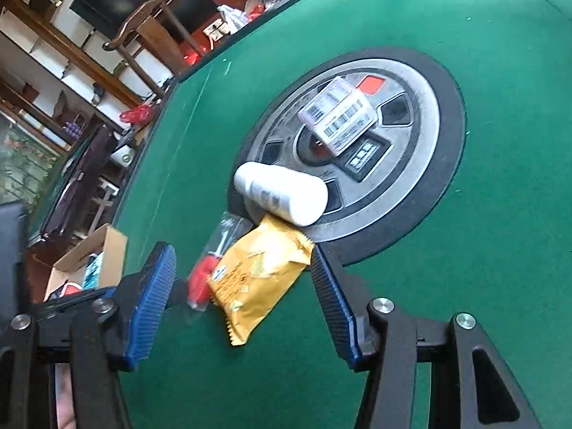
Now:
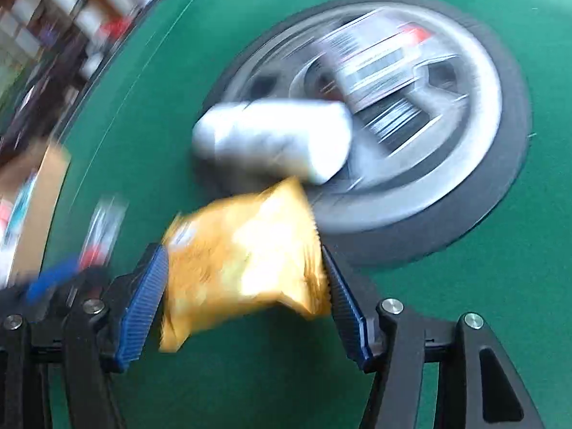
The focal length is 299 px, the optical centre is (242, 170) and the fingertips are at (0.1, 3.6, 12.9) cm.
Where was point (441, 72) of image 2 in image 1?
[393, 108]
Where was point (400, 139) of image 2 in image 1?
[368, 168]
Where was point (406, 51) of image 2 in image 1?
[363, 101]
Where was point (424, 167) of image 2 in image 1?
[387, 182]
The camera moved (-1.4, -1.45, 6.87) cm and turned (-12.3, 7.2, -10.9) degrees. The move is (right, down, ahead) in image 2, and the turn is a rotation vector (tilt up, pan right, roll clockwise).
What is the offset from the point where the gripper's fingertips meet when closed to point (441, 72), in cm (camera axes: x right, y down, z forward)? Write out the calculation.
Match in image 1: (393, 108)
Lens distortion: too large to triangulate
Depth ~ 14.3 cm
Right of the camera ~ 11.9 cm
Down from the camera ~ -5.9 cm
Offset = (right, down, depth) - fingertips = (11.9, -5.9, 14.3) - (0.1, 3.6, 12.9) = (11.8, -9.5, 1.4) cm
Would the fingertips close on that exact spot? no
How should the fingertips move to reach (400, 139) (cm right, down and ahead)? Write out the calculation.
Match in image 1: (368, 168)
Lens distortion: too large to triangulate
Depth ~ 13.7 cm
Right of the camera ~ 8.1 cm
Down from the camera ~ -1.6 cm
Offset = (right, down, depth) - fingertips = (8.1, -1.6, 13.7) - (0.1, 3.6, 12.9) = (8.0, -5.2, 0.8) cm
Would the fingertips close on that exact spot? no
